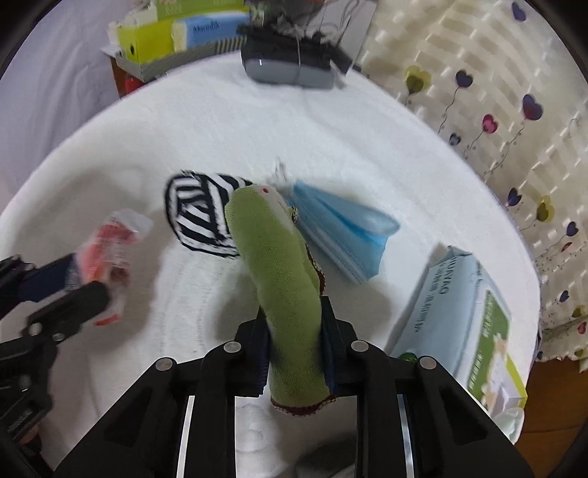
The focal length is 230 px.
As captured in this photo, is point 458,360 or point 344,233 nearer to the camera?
point 458,360

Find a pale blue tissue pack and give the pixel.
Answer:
[463,316]

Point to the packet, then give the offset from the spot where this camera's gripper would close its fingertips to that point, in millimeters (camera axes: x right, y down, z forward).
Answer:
(110, 242), offset (-102, -39, -34)

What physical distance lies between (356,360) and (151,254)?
14.8 cm

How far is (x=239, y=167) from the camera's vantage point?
0.18 m

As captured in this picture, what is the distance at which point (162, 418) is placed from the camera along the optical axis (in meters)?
0.04

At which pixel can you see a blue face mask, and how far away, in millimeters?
(341, 228), 149 millimeters

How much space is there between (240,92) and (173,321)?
26.7 cm

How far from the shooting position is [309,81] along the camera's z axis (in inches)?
10.00

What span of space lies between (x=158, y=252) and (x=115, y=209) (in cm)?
6.4

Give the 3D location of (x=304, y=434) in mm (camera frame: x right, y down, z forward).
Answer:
(8, 129, 115)

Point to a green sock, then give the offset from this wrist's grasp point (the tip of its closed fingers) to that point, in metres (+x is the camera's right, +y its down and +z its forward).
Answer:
(279,257), offset (-0.007, -0.032, -0.034)

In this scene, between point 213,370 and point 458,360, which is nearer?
point 213,370

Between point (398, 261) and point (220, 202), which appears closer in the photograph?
point (220, 202)

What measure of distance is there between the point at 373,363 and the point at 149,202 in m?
0.19

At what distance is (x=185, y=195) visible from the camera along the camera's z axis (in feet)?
0.48

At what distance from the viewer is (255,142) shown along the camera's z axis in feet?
0.66

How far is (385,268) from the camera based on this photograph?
0.17 m

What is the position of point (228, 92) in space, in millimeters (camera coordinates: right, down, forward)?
(-82, -194, 231)

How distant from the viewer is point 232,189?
14.1 centimetres

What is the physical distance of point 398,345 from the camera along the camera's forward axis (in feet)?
0.45

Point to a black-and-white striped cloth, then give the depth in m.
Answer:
(200, 215), 0.143 m
